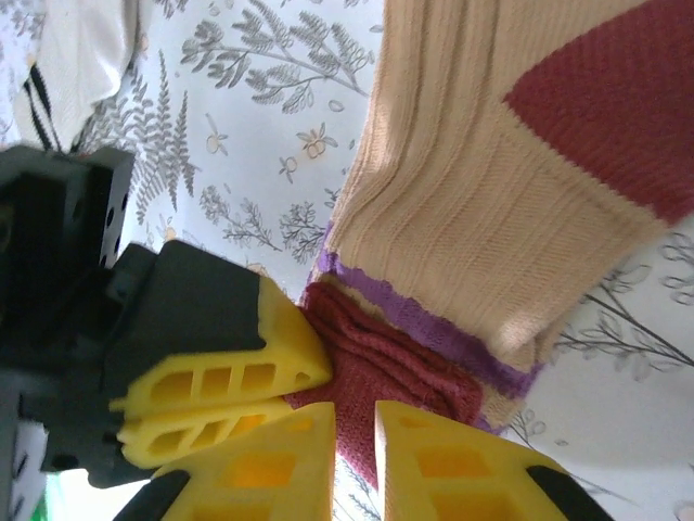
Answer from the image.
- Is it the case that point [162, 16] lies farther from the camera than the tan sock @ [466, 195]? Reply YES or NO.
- YES
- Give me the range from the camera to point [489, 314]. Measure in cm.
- Its depth is about 11.7 centimetres.
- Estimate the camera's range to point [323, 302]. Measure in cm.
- Depth: 14.6 centimetres.
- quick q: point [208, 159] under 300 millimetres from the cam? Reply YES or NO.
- YES
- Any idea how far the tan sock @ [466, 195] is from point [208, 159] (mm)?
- It's about 131 millimetres.
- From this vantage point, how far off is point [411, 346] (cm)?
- The camera is 12.9 centimetres from point [411, 346].
